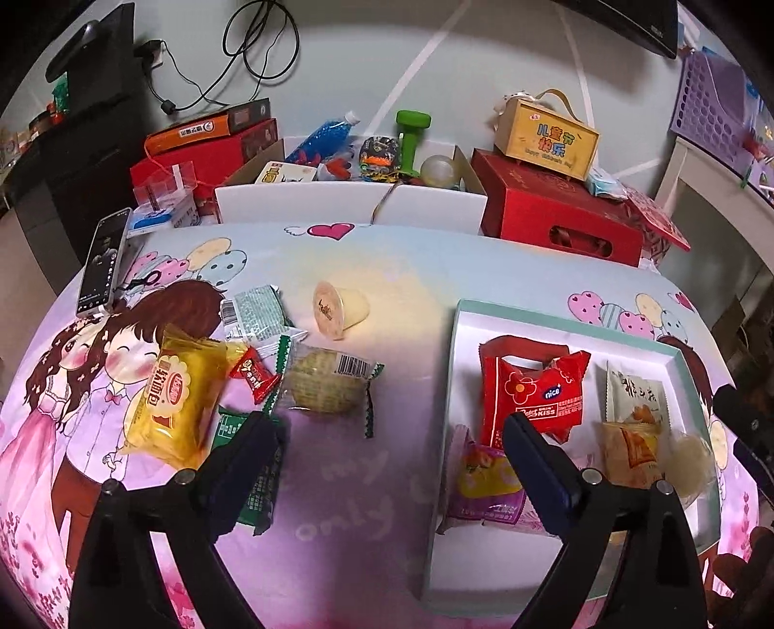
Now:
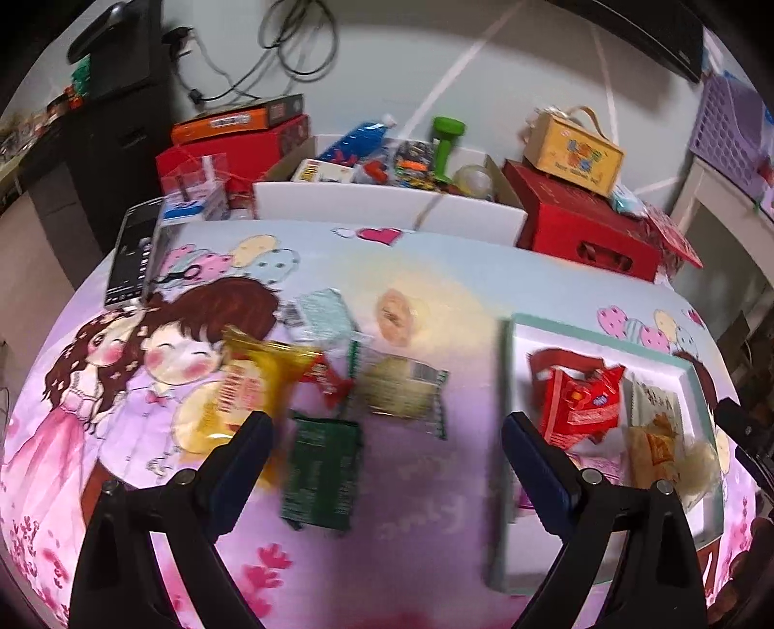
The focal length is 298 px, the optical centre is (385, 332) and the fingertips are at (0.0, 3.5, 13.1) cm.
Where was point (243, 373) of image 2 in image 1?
[168, 368]
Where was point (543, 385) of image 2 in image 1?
[491, 377]
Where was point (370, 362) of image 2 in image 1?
[298, 357]
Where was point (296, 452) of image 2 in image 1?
[217, 446]
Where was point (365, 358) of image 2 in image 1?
[295, 353]
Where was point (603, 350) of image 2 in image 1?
[572, 337]
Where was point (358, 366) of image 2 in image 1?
[287, 362]
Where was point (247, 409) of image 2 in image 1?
[172, 402]
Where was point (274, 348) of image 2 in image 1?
[205, 344]
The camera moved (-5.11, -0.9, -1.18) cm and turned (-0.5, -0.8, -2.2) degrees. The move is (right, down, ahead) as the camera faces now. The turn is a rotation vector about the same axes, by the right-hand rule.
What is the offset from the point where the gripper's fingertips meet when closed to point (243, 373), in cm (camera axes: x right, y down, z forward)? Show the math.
Same point in image 1: (168, 368)
Lens distortion: too large to triangulate
Estimated depth: about 16.9 cm
Right of the camera: about -8.9 cm
Down from the camera: about 2.6 cm
From the fingertips = (right, down, depth) - fingertips = (-8.9, 2.6, 16.9) - (0.0, 3.5, 13.1) = (-8.9, -0.9, 3.8) cm
If I closed now, would that point be between the fingertips? no
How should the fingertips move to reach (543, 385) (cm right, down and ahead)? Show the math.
Same point in image 1: (491, 377)
Lens distortion: too large to triangulate
Estimated depth: about 22.0 cm
Right of the camera: about 13.1 cm
Down from the camera: about 4.4 cm
From the fingertips = (right, down, depth) - fingertips = (13.1, 4.4, 22.0) - (0.0, 3.5, 13.1) = (13.1, 0.9, 8.9) cm
If I closed now, would that point be between the fingertips? no
